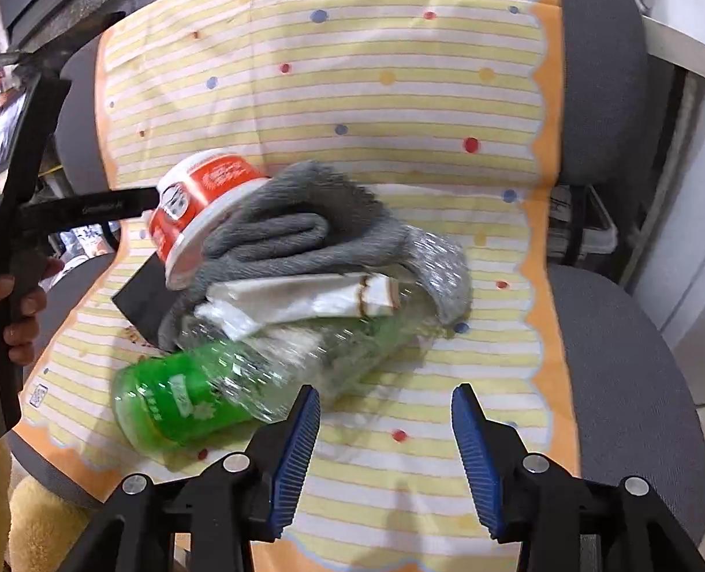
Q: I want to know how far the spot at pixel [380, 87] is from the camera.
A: It's about 292 mm away.
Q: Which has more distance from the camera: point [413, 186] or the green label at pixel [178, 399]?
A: My answer is point [413, 186].
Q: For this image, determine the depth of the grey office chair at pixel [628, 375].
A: It's roughly 220 mm from the lens.
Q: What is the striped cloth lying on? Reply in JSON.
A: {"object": "striped cloth", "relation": "on", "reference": "grey chairs"}
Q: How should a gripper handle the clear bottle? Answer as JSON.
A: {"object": "clear plastic bottle", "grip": "gentle, around the body", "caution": "thin plastic may crush; move items resting on it first"}
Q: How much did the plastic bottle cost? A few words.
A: Can't tell from the photo.
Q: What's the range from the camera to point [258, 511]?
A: 65 mm or so.
